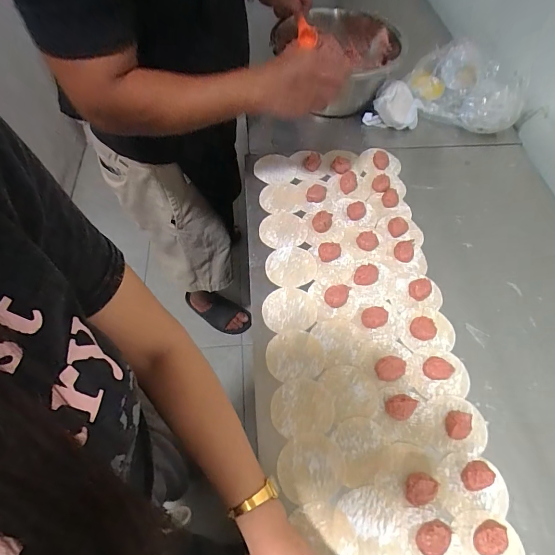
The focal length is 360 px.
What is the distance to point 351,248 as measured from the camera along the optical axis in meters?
0.635

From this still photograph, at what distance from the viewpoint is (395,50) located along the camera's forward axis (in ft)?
2.494

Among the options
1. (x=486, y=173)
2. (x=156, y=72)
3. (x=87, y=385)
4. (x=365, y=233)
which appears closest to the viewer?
(x=87, y=385)

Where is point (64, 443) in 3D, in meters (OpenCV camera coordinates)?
(-0.099, 0.077, 0.169)

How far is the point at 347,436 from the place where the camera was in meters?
0.478

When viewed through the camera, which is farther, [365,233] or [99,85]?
[365,233]

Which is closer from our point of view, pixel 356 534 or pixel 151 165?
pixel 356 534

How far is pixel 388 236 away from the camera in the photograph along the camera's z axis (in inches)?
25.64

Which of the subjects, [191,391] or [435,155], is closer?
[191,391]

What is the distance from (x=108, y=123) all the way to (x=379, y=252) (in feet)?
1.614

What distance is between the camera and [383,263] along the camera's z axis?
2.049 feet

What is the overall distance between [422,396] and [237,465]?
28.8 cm

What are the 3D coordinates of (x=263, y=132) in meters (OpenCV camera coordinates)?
(-0.028, -0.298, 0.746)

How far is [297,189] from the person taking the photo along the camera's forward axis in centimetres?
69.8

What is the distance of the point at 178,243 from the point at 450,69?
0.753 metres

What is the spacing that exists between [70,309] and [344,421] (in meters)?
0.396

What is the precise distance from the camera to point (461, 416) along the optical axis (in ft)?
1.569

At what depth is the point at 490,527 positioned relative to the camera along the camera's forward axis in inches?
16.29

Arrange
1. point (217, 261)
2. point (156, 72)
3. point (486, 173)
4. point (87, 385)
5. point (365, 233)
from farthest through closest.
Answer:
point (217, 261)
point (486, 173)
point (365, 233)
point (156, 72)
point (87, 385)

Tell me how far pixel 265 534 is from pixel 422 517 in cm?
20.8

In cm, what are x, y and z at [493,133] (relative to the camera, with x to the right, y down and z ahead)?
(45.1, -30.1, 75.9)

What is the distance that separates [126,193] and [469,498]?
86.3 cm

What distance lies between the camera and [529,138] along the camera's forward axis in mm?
797
